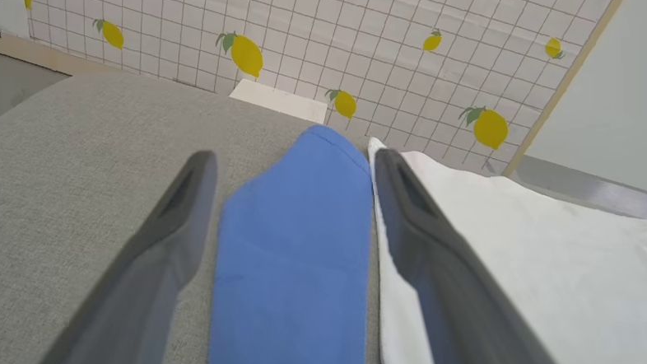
[INFO] camera proximity point 247,69 vs point 137,313: point 137,313
[INFO] measured distance point 331,35 to point 348,254: 27.0 inches
[INFO] deeper of point 348,254 and point 331,35: point 331,35
